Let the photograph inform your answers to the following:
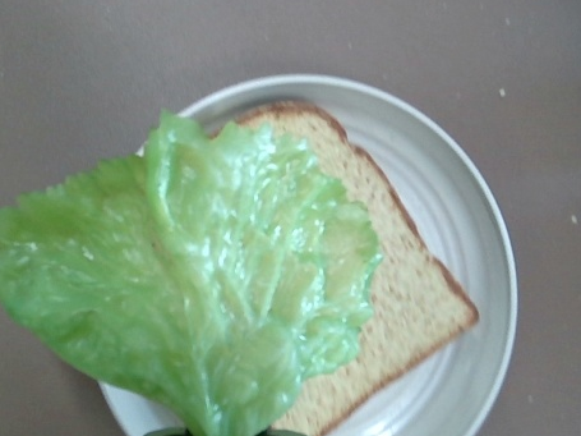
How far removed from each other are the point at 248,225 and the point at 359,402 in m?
0.135

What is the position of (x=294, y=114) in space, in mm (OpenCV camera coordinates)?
(1, -47, 229)

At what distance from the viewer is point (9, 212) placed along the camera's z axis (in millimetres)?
114

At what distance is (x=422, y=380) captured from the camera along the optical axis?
23.9 centimetres

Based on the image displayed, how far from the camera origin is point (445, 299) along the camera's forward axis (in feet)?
0.764

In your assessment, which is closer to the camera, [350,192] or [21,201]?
[21,201]

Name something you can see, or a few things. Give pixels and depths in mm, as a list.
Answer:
- ruffled green lettuce leaf (192, 281): 116 mm

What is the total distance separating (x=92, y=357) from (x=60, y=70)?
16.8 cm

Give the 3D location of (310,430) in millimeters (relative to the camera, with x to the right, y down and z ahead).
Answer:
(9, 92, 213)

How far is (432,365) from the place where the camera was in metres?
0.241

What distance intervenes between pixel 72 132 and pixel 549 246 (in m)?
0.258

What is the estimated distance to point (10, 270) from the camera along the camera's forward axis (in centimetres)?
11.0

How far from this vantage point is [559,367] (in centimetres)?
27.4

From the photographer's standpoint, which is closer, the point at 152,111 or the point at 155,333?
the point at 155,333

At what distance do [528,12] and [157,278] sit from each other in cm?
28.0

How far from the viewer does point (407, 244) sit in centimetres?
23.1

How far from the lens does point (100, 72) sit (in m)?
0.234

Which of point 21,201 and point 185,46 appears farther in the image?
point 185,46
